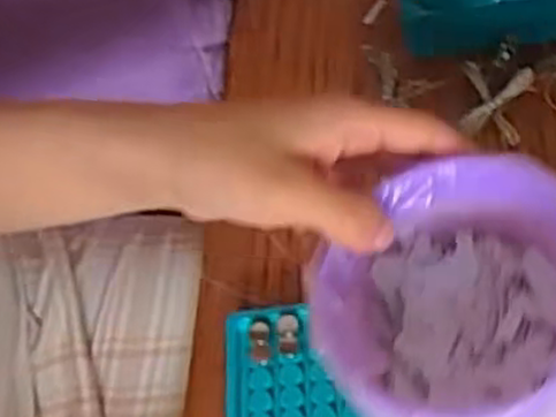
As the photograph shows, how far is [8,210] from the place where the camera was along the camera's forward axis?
1.295 feet

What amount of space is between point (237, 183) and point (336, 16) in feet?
0.892

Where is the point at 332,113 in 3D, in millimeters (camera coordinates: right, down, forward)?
(21, -36, 325)

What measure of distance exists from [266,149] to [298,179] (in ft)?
0.055

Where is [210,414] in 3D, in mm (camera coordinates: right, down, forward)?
(-33, 105, 446)

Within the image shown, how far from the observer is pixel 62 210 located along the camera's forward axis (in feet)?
1.269

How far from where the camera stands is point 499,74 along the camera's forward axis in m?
0.485

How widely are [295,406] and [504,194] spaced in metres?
0.165

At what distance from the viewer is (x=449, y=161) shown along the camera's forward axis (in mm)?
326

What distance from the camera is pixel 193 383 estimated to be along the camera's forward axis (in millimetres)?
460

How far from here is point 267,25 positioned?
0.581 meters

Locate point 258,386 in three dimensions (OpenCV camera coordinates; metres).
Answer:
(-0.008, 0.090, 0.437)

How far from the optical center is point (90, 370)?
19.00 inches

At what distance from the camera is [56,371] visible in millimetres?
486

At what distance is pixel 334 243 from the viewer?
1.078 feet
